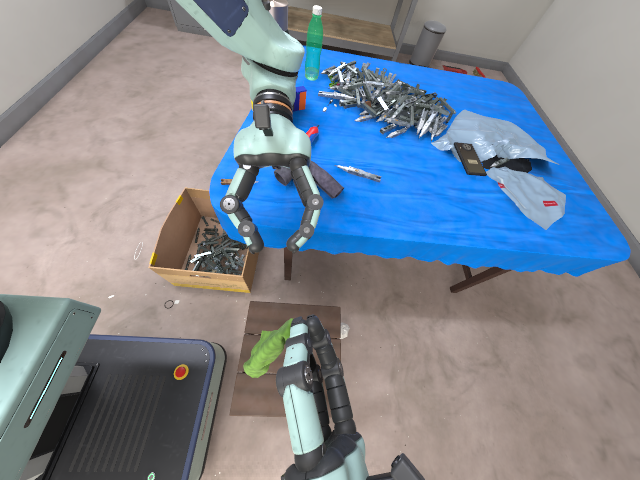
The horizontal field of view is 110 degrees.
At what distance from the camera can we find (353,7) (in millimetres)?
2512

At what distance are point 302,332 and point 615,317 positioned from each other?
226.7 centimetres

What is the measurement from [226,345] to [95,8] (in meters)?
3.075

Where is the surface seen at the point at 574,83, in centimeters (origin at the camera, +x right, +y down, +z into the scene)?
(241.5, -148.5, 215.3)

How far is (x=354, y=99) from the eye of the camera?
0.875 meters

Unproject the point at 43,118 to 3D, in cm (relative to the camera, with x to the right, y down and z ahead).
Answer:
(-194.5, -85.5, 159.6)

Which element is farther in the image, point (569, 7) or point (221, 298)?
point (569, 7)

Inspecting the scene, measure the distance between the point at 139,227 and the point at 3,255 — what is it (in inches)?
23.53

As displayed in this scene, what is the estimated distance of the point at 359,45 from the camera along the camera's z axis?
233.6 centimetres

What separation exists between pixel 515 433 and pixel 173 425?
1471 mm

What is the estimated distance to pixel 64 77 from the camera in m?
1.771

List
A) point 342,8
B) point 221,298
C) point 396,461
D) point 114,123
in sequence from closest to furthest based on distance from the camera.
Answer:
point 396,461 → point 221,298 → point 114,123 → point 342,8

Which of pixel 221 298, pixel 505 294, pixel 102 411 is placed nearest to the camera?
pixel 102 411

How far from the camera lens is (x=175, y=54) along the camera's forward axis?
7.165 feet

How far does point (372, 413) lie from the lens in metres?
1.035

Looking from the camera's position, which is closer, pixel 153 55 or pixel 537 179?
pixel 537 179

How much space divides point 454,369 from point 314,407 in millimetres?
1291

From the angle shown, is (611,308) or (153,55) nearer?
(611,308)

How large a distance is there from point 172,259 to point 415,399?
4.472ft

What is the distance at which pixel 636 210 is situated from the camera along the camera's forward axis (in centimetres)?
168.0

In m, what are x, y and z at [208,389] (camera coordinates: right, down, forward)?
(-0.392, 0.525, 0.797)

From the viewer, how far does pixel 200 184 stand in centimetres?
150.7

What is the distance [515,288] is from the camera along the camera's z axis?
4.749 ft
